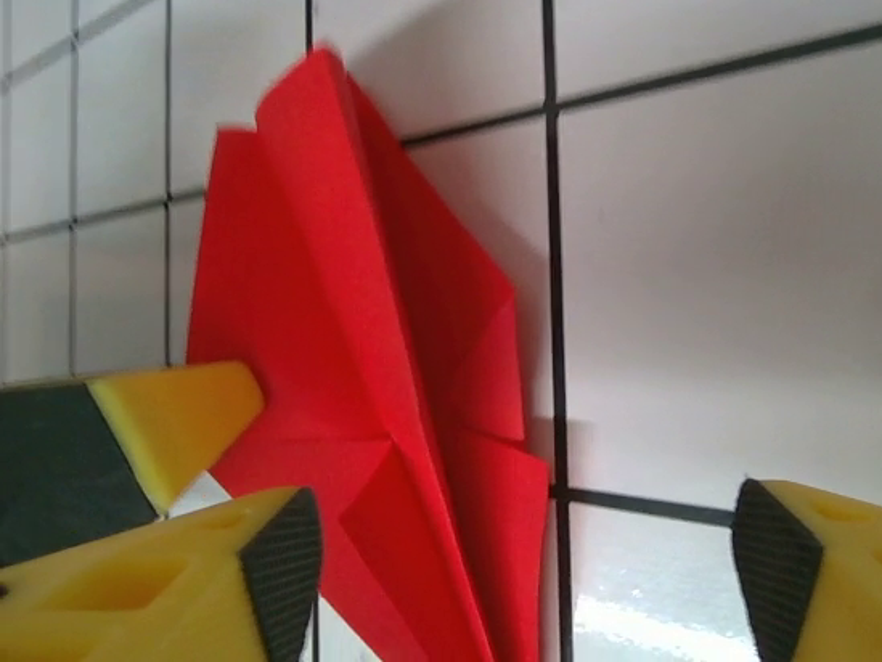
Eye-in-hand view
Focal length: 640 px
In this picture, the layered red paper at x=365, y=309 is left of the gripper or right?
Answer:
left
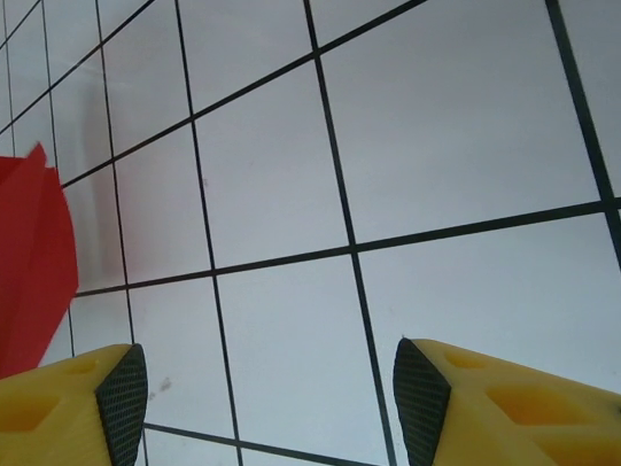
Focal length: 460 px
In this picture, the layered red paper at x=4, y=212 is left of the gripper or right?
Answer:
left
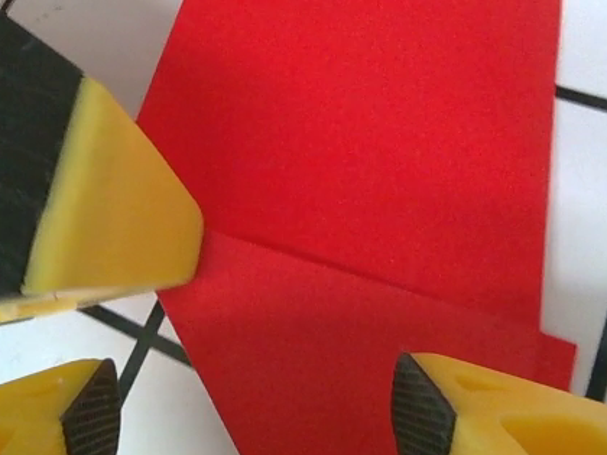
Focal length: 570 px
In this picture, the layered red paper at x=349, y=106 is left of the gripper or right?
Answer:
right
